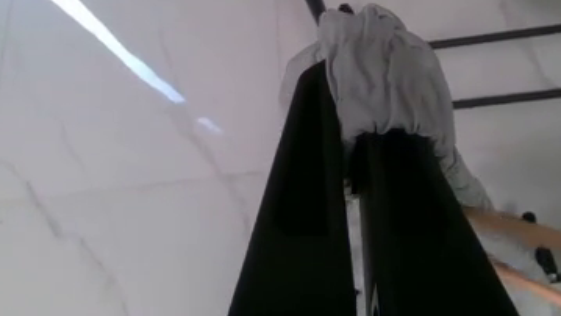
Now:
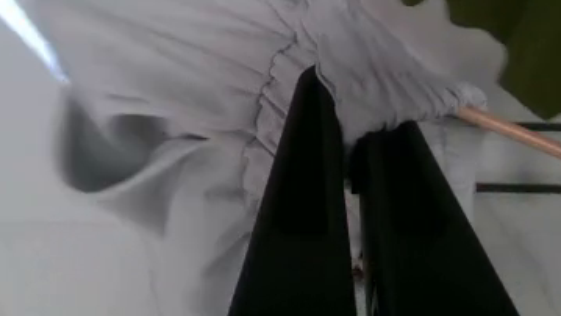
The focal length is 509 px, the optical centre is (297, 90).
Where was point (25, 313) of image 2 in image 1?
[134, 272]
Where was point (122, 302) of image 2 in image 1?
[223, 251]
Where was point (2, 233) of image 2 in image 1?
[99, 202]
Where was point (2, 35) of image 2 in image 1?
[64, 16]
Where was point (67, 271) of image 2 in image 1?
[166, 228]
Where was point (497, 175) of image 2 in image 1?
out of view
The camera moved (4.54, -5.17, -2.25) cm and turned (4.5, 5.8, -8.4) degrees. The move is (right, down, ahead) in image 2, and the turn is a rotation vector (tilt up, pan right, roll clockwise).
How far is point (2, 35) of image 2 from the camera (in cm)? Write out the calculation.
Same point in image 1: (64, 16)
Lens distortion: small
Without the rotation = (64, 16) rotated by (-4.5, -5.8, 8.4) degrees = (13, 15)
Parallax in y = 15 - 35 = -20 px
Pixels from centre = 15 - 90 = -75 px
Depth = (focal length * move down - pixels from centre * move ahead) / parallax = (509 * (-5.17) - (-75) * (-2.25)) / (-20) = (-2631.53 - 168.75) / (-20) = -2800.28 / (-20) = 140.0 cm
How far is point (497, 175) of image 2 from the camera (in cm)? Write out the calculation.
Same point in image 1: out of view, so can't triangulate
Depth by eye ≈ 113.5 cm
